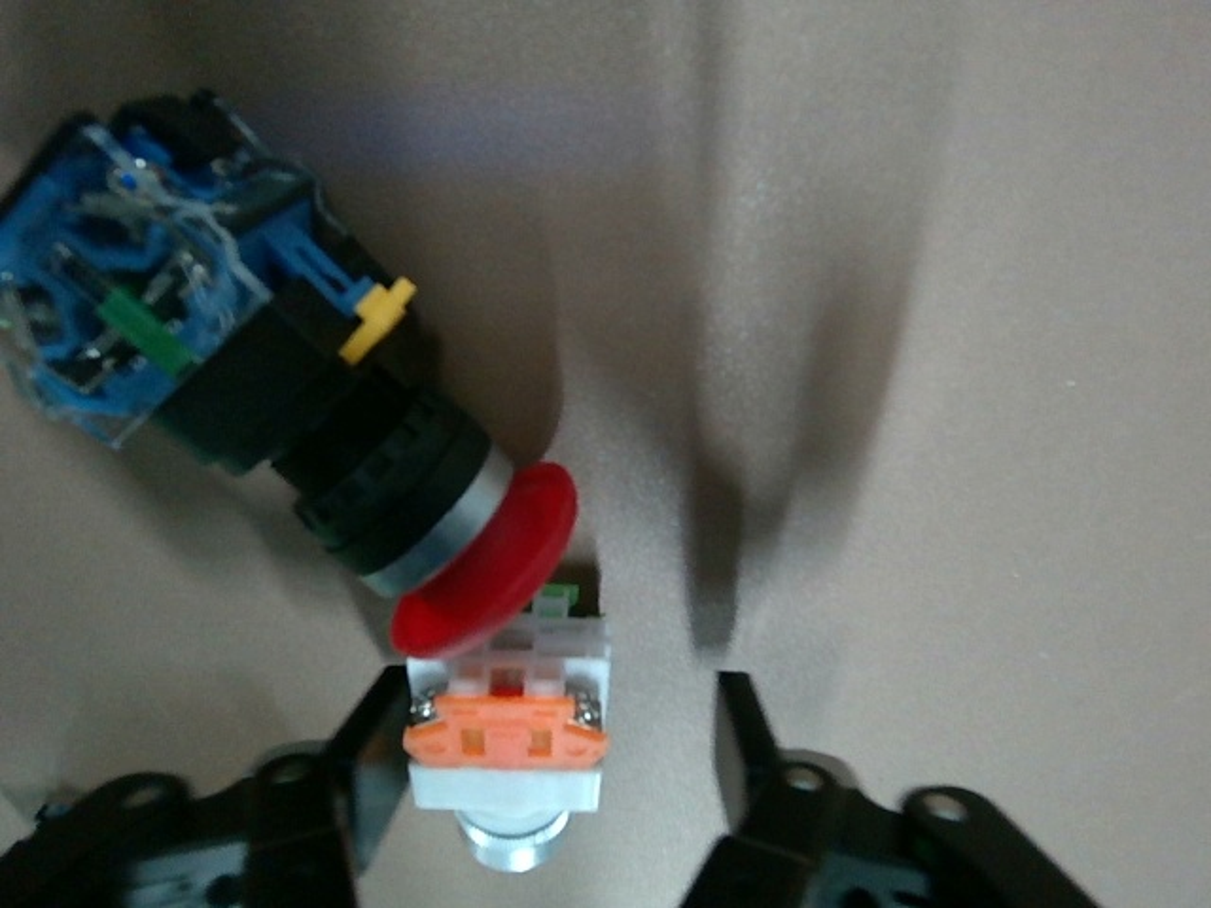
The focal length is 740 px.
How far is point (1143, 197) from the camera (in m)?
0.106
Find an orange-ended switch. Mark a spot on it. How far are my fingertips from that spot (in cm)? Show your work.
Where the fingertips would meet: at (565, 739), depth ≈ 16.4 cm
Orange-ended switch: at (489, 733), depth ≈ 12.9 cm
Ahead = object depth - fingertip depth = 12.9 - 16.4 = -3.5 cm
Right of the fingertips ≈ -1.1 cm
Down from the fingertips ≈ -1.5 cm
Distance = √(ahead² + right² + down²) = √((-3.5)² + (-1.1)² + (-1.5)²) = 4.0 cm
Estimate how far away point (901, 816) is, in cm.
11.3
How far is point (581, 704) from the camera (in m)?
0.132
